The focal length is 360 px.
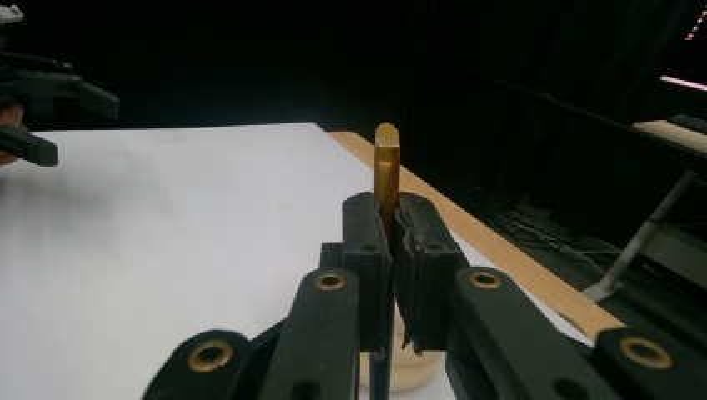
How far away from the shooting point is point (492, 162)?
1.667m

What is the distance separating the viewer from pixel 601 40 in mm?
1650

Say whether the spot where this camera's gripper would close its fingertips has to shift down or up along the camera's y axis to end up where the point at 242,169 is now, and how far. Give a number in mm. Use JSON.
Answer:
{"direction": "up", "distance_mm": 55}

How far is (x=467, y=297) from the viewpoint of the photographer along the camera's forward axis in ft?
0.215

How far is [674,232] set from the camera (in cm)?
133.1

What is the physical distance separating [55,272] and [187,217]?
128 mm

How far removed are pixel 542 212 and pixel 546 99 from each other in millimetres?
1160

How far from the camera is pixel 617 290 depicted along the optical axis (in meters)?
1.546

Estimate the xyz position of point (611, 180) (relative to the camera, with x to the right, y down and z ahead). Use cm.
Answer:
(126.6, -9.9, 175.3)

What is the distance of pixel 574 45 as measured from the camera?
1544 mm

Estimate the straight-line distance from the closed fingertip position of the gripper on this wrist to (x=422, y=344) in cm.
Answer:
4.0

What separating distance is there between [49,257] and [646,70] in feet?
6.881

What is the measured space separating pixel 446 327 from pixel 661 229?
1715mm

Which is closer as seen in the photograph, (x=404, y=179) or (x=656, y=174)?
(x=404, y=179)

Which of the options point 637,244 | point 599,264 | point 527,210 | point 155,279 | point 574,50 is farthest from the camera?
point 527,210

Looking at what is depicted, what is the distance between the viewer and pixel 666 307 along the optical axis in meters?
1.559

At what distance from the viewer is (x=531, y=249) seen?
1.749 m

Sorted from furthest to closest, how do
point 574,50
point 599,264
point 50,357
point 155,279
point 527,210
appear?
1. point 527,210
2. point 599,264
3. point 574,50
4. point 155,279
5. point 50,357

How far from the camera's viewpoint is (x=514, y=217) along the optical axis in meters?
1.989

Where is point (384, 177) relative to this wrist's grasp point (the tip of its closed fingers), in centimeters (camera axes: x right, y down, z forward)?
(0.0, -1.5, -1.0)

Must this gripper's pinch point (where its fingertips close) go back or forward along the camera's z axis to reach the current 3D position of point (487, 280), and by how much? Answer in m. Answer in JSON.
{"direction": "back", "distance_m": 0.040}

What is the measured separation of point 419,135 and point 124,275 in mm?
1612

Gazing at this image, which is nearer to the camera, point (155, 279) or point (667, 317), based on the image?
point (155, 279)

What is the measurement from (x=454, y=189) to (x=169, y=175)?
1.463m

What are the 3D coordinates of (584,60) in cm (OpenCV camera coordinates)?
(108.0, -65.2, 166.7)

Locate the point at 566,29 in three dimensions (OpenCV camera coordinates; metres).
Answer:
(0.865, -0.694, 1.449)
